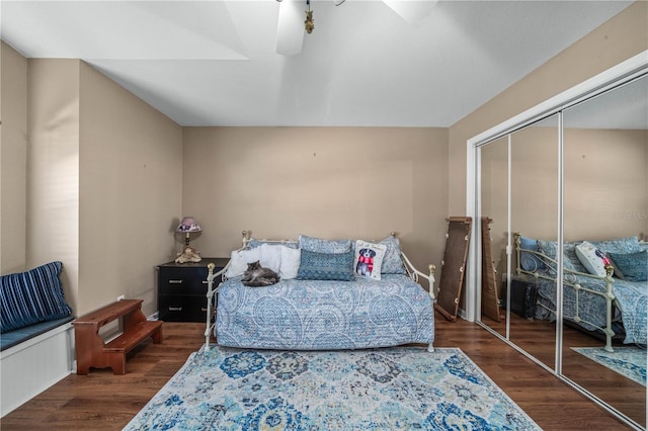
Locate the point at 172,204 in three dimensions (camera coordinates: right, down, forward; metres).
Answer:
(-2.05, -0.14, 3.55)

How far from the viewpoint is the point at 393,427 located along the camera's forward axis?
1620 mm

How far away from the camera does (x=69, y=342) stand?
7.04ft

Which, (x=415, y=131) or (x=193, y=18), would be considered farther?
(x=415, y=131)

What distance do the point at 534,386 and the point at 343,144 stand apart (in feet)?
10.4

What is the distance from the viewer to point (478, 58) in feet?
6.89

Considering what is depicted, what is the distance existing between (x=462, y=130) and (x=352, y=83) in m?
1.80

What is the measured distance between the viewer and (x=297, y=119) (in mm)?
3479

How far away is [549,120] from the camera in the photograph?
219 cm

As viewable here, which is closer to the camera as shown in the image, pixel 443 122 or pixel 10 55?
pixel 10 55

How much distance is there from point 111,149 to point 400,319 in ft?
10.5

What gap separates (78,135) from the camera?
220 cm

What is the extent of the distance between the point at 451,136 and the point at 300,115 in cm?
214

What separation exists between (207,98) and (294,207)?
169cm

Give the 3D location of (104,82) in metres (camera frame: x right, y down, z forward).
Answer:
(-2.04, -1.24, 2.44)

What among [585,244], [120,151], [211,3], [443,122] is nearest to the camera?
[211,3]

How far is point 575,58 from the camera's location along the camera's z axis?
193 centimetres

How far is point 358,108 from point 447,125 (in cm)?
145

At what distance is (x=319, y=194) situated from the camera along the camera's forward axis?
3.72 meters

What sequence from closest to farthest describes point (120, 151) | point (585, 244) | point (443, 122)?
point (585, 244) < point (120, 151) < point (443, 122)

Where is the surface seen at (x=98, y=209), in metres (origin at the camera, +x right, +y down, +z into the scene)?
(-2.05, -0.05, 2.38)

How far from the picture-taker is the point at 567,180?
80.0 inches

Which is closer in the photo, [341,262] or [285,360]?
[285,360]
